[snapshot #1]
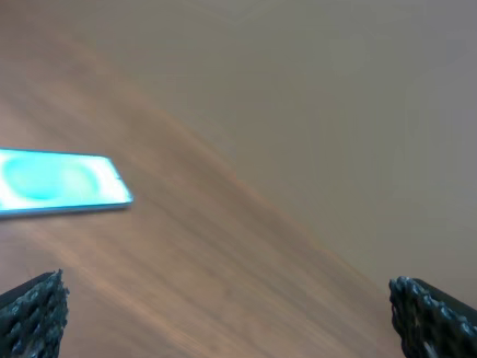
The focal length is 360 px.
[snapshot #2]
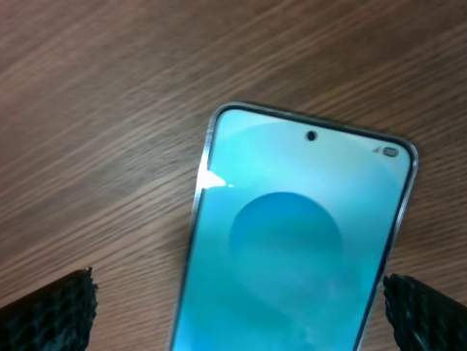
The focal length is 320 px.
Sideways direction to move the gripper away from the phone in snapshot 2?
Left
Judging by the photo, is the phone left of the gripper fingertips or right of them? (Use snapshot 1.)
Left
